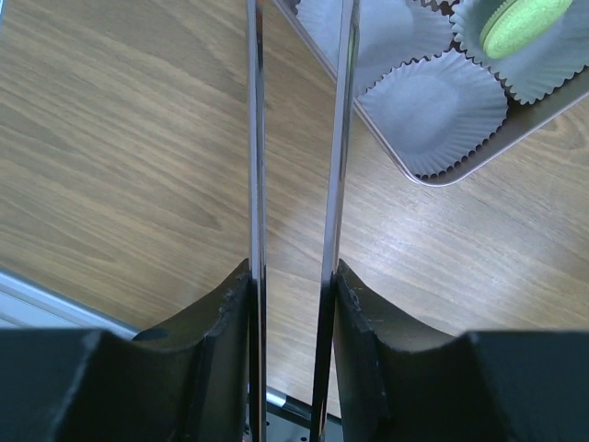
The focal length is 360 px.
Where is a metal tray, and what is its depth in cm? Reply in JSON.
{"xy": [525, 117], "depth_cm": 18.8}
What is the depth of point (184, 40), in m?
0.216
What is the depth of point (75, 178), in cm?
25.5
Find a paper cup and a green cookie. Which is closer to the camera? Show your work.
Paper cup: pixel (438, 106), depth ≈ 21.7 cm
Green cookie: pixel (518, 22), depth ≈ 17.7 cm
Depths: 17.7 < 21.7
Closer to the camera: green cookie
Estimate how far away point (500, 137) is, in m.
0.190
